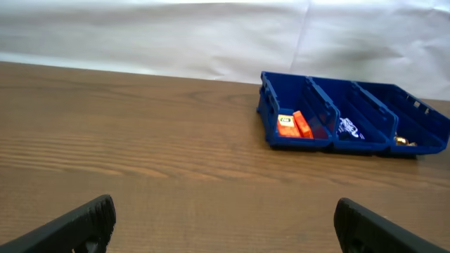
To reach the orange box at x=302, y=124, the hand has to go right.
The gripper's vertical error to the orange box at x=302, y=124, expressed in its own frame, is 11 cm down.
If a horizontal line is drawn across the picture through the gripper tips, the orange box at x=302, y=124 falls above it.
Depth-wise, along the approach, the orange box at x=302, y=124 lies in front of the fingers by 31 cm.
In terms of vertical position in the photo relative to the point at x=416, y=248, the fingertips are further up.
